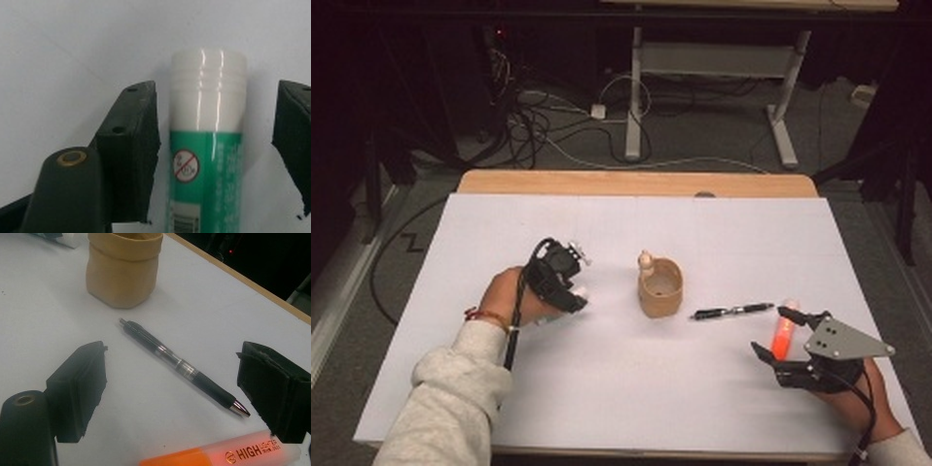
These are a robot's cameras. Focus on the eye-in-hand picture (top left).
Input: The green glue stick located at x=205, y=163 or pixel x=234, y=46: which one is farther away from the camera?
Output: Pixel x=234, y=46
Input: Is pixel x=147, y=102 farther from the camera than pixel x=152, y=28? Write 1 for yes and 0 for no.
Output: 0
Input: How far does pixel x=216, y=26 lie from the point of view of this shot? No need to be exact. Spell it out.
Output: Twelve centimetres
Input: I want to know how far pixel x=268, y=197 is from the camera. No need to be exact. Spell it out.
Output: Eleven centimetres
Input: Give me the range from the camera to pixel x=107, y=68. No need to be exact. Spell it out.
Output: Twelve centimetres
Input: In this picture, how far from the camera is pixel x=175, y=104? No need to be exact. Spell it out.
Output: Ten centimetres
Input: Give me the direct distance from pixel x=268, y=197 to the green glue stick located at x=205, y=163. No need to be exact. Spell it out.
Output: Four centimetres
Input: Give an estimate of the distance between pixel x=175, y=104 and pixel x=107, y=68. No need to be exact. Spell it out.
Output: Four centimetres
